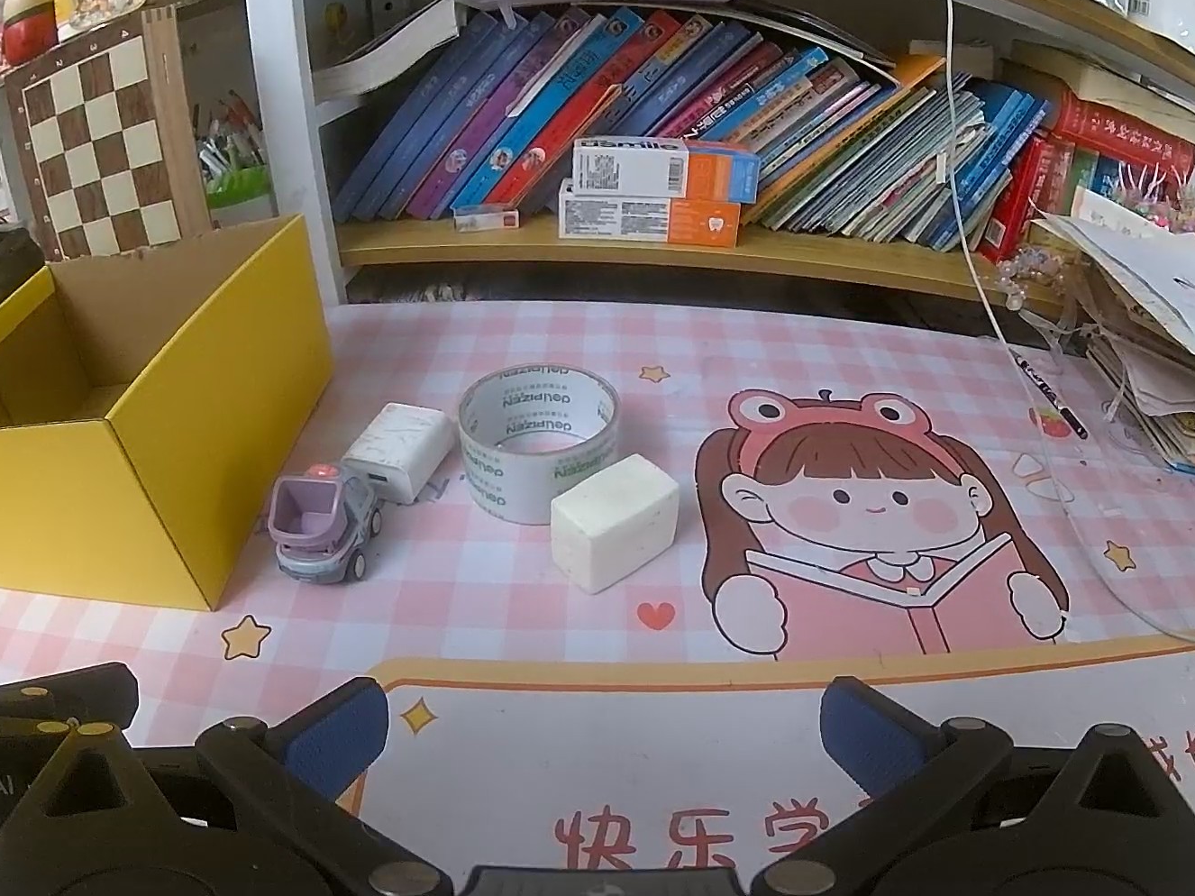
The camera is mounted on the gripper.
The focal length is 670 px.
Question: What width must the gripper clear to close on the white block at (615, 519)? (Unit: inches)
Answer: About 2.6 inches

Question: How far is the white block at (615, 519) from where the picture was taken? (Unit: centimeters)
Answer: About 28.3 centimeters

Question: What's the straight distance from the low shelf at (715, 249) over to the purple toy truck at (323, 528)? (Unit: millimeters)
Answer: About 385 millimeters

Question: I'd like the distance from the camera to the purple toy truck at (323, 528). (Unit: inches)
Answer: About 10.9 inches

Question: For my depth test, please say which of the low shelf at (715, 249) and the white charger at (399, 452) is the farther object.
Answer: The low shelf

